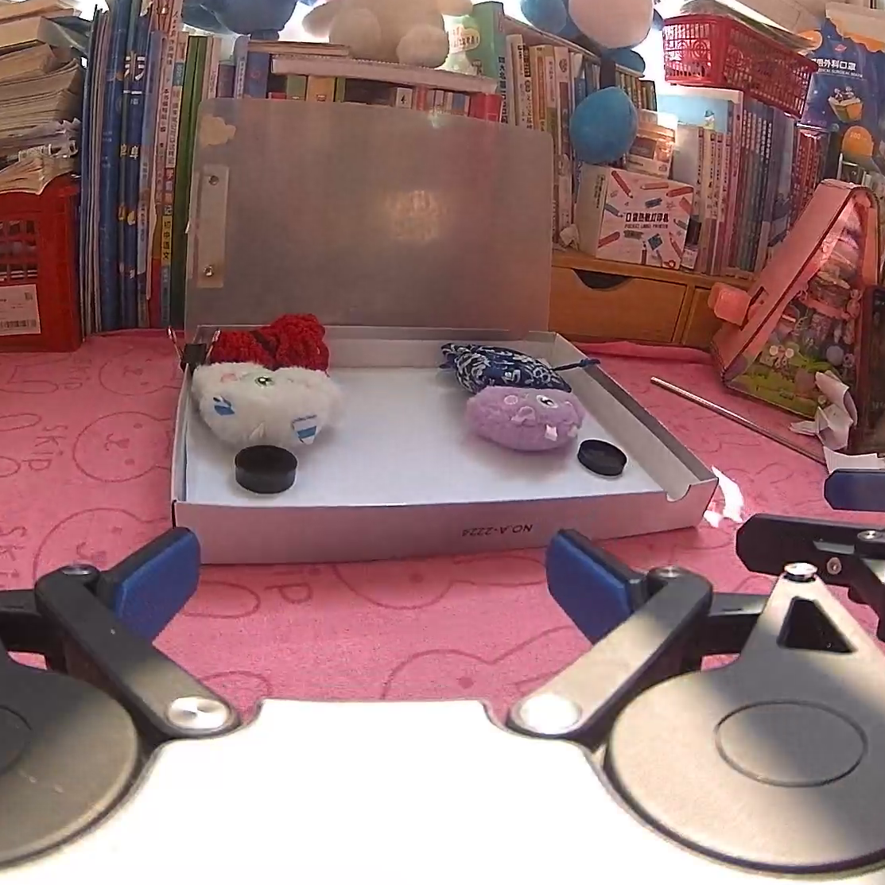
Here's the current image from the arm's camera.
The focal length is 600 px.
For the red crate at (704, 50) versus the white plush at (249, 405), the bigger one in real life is the red crate.
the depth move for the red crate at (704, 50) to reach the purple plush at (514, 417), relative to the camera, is closer
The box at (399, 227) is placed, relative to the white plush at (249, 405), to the right in this shot.
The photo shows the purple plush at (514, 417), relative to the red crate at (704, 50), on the left.
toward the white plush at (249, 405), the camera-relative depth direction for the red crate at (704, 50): closer
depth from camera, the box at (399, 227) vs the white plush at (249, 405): farther
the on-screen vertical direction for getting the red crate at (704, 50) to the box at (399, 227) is down
